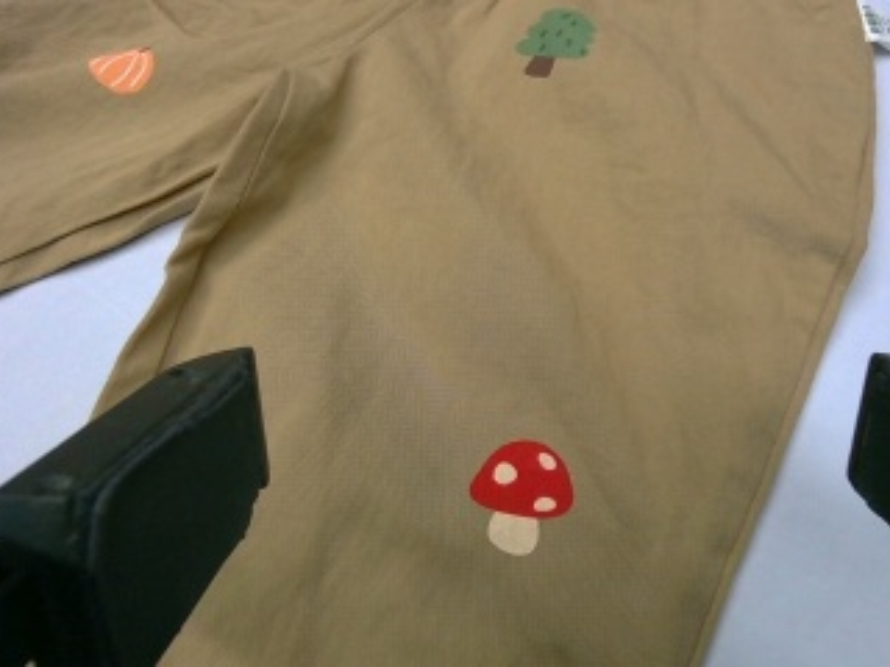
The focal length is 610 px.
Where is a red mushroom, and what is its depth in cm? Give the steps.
Position in the image: (521, 487)
Edge pixels: (486, 529), (556, 454)
Size in the image = sqrt((556 - 486)^2 + (529 - 454)^2) = 103 px
Real size ≈ 2.5 cm
Distance from the camera = focal length * real size / size in the image = 610 * 2.5 / 103 = 14.8 cm
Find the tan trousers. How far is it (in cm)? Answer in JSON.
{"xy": [524, 195], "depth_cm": 19.7}
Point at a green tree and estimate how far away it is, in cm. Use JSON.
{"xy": [560, 34], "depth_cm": 23.1}
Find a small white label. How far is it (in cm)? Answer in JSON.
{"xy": [885, 37], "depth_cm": 22.6}
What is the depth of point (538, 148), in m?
0.206
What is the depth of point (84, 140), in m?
0.225
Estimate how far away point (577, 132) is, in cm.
20.9
